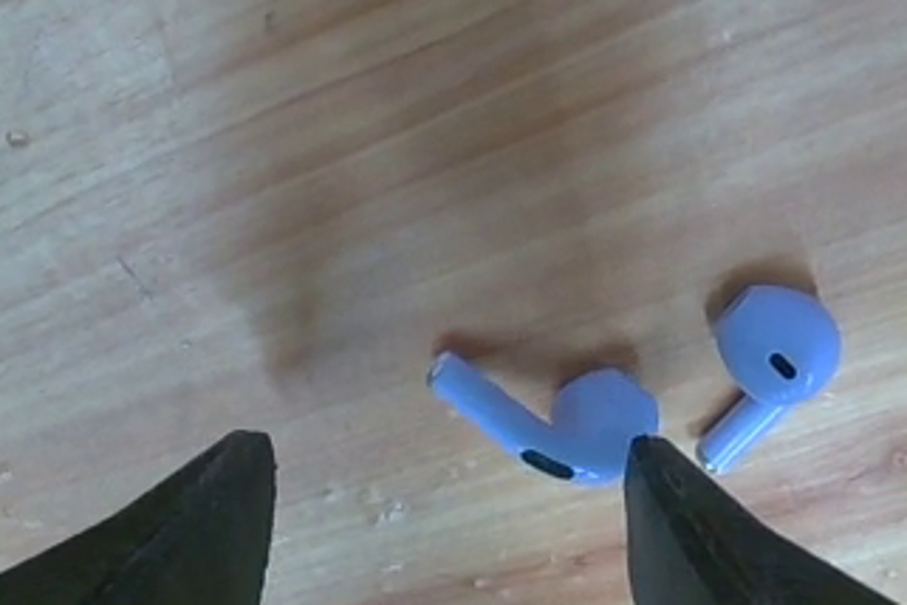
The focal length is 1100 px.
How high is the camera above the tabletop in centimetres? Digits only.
12.4

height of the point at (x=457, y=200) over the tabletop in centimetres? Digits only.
0.0

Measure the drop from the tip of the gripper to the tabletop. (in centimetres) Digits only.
1.5

